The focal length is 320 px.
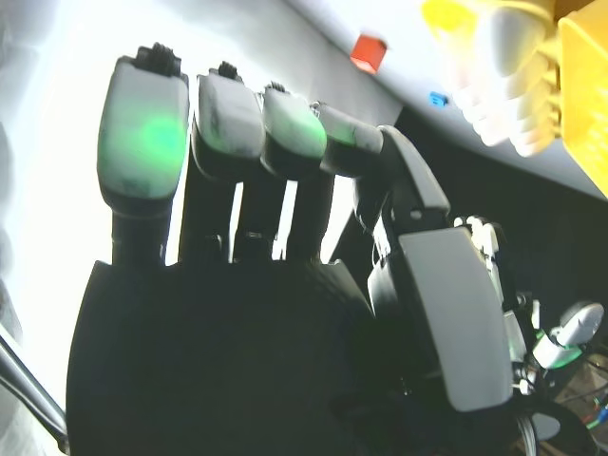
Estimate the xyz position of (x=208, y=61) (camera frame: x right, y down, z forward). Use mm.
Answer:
(-137, -247, 406)

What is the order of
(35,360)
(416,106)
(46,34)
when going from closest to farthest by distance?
1. (46,34)
2. (35,360)
3. (416,106)

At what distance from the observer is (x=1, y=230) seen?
34.2 centimetres

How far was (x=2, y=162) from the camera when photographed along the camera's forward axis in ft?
1.038

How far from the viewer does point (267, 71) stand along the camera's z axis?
1.526 feet

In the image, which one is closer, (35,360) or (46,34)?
(46,34)

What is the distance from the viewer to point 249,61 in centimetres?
44.1

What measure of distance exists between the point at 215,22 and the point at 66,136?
22.6 cm

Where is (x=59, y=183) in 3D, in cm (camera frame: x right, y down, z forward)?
(-29.6, -7.8, 35.9)

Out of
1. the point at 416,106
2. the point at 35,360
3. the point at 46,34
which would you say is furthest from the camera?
the point at 416,106

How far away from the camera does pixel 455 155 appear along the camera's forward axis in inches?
33.49

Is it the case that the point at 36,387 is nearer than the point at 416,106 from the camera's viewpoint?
Yes

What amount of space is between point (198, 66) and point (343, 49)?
25.9 centimetres

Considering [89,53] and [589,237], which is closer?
[89,53]

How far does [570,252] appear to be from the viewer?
769 millimetres

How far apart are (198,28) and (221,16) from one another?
0.037 m

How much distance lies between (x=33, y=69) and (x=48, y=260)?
0.215 m

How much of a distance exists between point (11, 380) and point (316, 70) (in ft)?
1.900

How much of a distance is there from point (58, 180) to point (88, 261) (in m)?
0.111

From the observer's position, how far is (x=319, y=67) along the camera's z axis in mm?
527

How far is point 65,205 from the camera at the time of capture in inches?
14.64

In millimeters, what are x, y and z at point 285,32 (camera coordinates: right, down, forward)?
(-42, -322, 461)

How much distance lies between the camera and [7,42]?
0.917 feet
